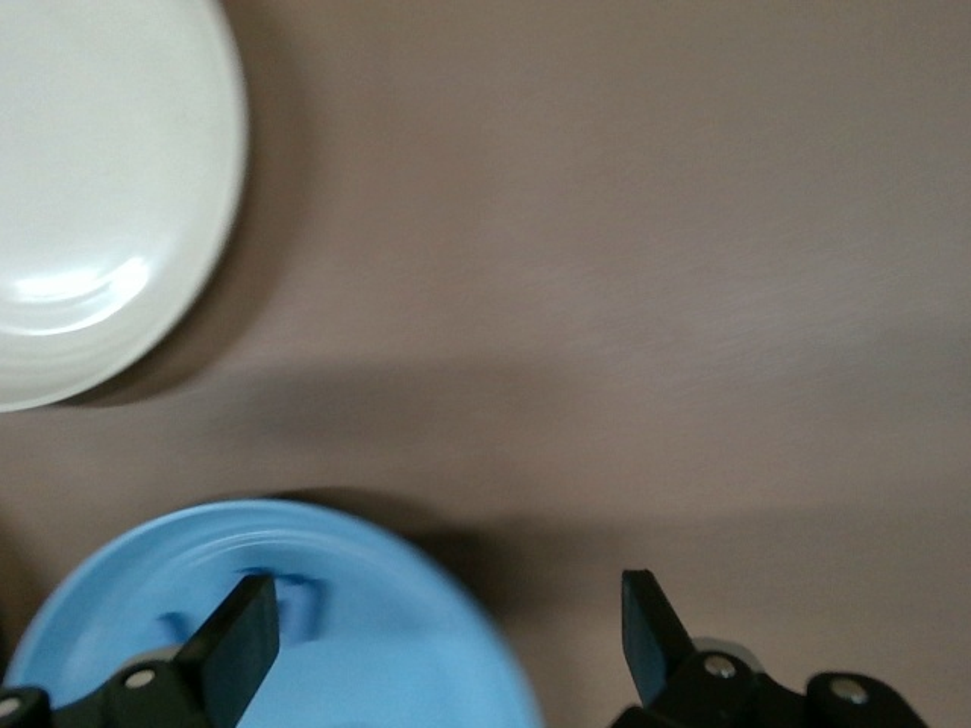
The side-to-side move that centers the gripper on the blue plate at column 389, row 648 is 0.026m left.
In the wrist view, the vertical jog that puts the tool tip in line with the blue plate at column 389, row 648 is 0.053m down.
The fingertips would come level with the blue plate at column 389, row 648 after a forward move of 0.051m.
